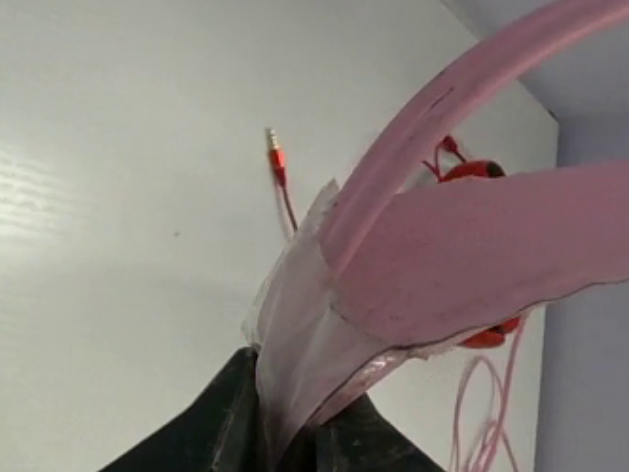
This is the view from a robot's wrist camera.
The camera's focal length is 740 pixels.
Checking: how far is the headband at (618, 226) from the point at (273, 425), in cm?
6.8
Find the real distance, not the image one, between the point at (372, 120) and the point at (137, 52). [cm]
24.1
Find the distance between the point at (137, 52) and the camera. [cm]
40.0
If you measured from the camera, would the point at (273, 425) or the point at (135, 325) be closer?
point at (273, 425)
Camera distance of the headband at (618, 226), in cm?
12.8
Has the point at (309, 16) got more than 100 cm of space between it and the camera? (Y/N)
N
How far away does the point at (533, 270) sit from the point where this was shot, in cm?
12.0
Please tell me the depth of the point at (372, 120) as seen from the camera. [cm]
59.6
